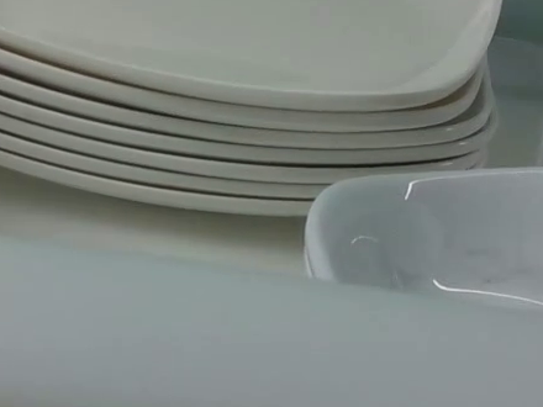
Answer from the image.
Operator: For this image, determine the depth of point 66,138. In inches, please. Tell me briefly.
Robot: The estimated depth of point 66,138 from the camera is 14.2 in.
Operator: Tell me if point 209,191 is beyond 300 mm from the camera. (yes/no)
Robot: Yes.
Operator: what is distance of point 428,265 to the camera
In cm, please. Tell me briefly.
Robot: Relative to the camera, point 428,265 sits at a depth of 29.3 cm.
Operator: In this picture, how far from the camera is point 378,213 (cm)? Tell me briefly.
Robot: In camera coordinates, point 378,213 has a depth of 28.5 cm.
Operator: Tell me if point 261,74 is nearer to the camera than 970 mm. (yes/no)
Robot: Yes.
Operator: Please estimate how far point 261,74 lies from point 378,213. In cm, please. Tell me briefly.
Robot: The direct distance between point 261,74 and point 378,213 works out to 13.2 cm.
